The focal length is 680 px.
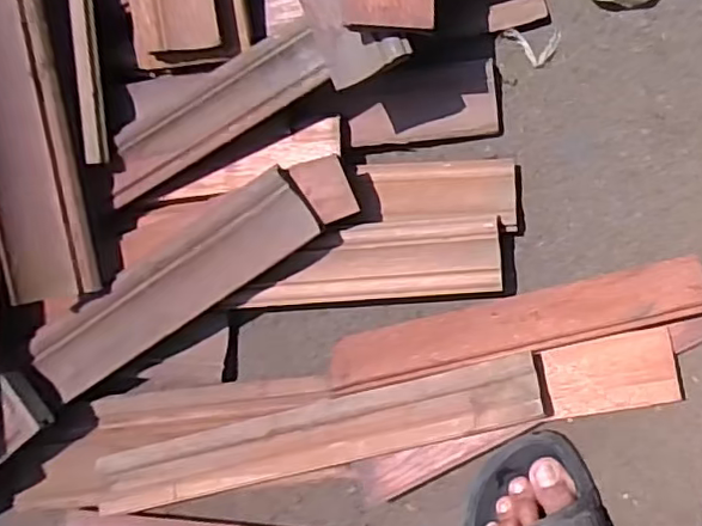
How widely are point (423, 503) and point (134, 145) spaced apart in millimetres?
381

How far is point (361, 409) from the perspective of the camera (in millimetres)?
559

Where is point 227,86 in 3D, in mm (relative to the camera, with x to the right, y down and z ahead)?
(-91, -140, 563)

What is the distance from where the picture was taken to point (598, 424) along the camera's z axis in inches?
21.67

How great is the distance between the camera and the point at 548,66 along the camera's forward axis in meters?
0.56

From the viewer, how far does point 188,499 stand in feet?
2.06

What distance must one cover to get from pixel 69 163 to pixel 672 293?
0.48m

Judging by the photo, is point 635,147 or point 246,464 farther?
point 246,464

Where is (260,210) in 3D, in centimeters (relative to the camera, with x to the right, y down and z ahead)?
(-6.4, -4.2, 55.4)

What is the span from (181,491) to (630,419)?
1.241 feet

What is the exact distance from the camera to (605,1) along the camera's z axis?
0.54 meters

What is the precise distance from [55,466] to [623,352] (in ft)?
1.65

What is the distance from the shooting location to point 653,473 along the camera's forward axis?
536mm

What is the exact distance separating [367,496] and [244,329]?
0.18 m

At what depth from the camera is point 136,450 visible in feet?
2.07

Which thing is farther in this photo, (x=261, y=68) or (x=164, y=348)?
(x=164, y=348)

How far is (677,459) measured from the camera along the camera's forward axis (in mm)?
528

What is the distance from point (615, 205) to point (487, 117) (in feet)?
0.43

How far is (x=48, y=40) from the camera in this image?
0.57 m

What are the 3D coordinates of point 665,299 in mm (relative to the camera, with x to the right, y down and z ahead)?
(241, 29, 488)
